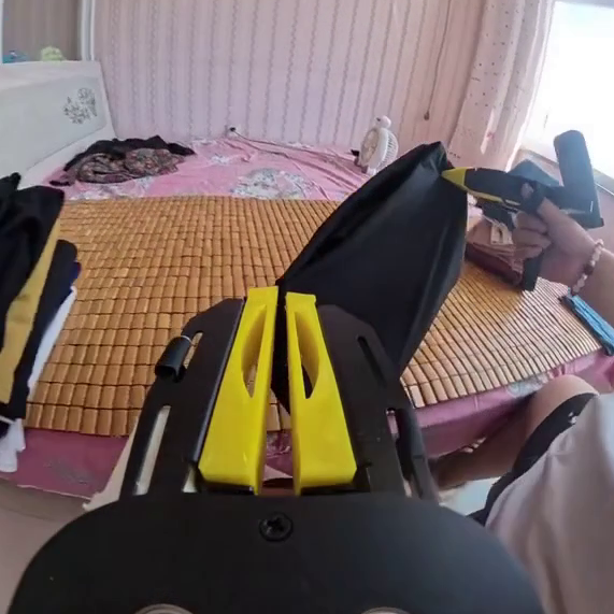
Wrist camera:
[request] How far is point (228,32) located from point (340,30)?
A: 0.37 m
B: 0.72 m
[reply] B
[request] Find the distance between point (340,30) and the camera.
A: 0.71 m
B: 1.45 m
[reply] B
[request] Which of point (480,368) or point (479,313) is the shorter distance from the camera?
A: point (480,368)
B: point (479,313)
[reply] A
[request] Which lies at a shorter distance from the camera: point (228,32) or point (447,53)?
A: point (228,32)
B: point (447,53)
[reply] A
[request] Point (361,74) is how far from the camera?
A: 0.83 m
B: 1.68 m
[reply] B
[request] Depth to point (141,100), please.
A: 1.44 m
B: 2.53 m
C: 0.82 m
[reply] A
